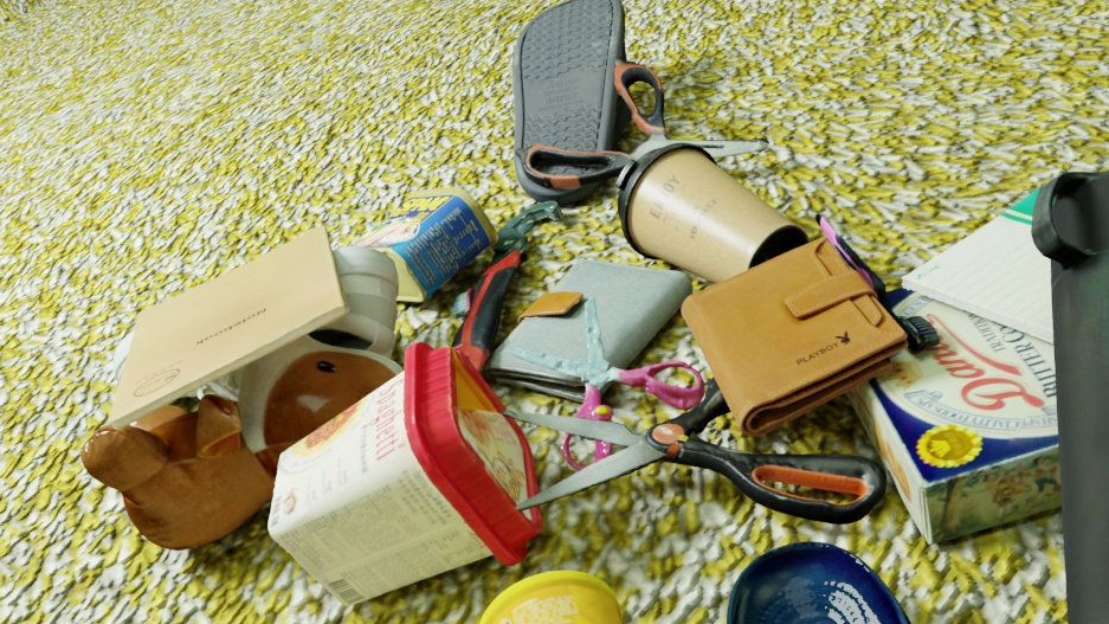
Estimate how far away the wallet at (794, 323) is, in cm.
64.8
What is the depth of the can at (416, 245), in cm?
88.6
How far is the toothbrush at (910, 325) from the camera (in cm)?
68.5
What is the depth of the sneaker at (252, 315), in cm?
80.2
